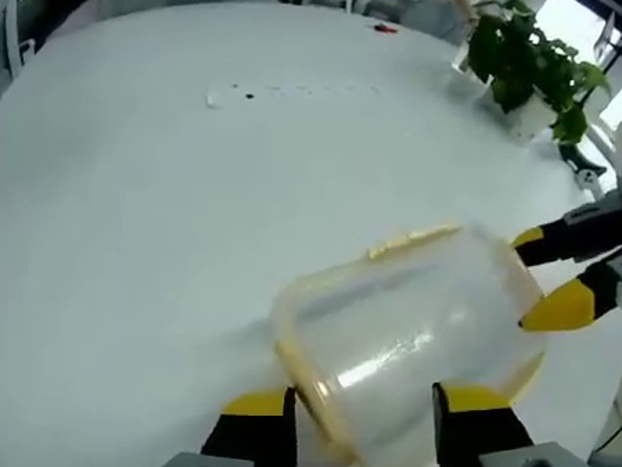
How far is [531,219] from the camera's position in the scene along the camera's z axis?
0.339 meters

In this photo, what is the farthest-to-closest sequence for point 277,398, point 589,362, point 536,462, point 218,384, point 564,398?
point 589,362 > point 564,398 > point 218,384 > point 277,398 > point 536,462

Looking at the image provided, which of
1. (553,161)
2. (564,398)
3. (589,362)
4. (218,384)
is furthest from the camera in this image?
(553,161)

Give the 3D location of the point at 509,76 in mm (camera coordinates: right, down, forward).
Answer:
(390, -341, 446)

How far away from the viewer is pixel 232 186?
24.9 cm

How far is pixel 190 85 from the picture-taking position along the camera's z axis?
33.0 cm

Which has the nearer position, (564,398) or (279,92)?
(564,398)

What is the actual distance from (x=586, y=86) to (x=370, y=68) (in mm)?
502

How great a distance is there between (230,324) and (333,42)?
1.916ft

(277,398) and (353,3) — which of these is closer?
(277,398)

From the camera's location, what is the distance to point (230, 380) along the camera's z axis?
163 millimetres

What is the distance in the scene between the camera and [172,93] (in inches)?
12.35

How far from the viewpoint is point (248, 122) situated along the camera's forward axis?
0.997ft

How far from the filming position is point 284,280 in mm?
210

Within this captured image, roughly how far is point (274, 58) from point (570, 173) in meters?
0.742

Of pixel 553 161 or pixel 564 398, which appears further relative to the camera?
pixel 553 161

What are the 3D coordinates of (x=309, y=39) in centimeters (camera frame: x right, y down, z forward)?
(-2.2, -39.7, 51.1)

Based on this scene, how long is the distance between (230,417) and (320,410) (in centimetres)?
4.5

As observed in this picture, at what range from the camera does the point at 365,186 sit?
28.5cm

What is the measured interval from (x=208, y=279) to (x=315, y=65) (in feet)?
1.278

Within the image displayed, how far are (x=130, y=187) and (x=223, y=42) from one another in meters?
0.360

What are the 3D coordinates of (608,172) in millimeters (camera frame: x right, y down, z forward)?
(1212, -293, 729)

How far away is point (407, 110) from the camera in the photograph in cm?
41.3
